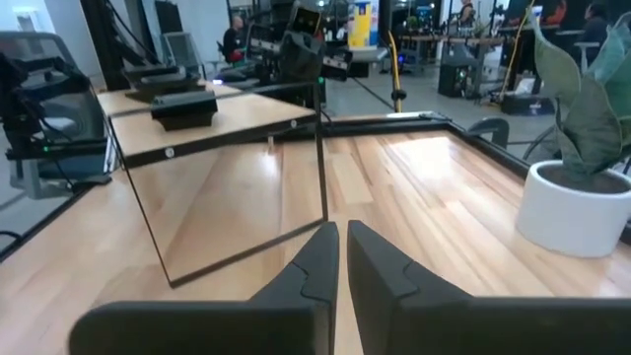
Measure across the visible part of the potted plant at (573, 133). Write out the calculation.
True size ≈ 20.0 cm
Edges: (573, 60), (573, 255)
Size in pixels = 255 − 60 = 195 px
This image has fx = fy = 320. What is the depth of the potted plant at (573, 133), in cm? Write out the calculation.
Distance = focal length × true size ÷ size in pixels = 320 × 20.0 ÷ 195 = 32.8 cm
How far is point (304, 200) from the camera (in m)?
0.481
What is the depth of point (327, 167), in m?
0.591
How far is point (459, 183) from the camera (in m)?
0.509
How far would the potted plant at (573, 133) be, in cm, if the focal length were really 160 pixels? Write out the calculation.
Distance = focal length × true size ÷ size in pixels = 160 × 20.0 ÷ 195 = 16.4 cm
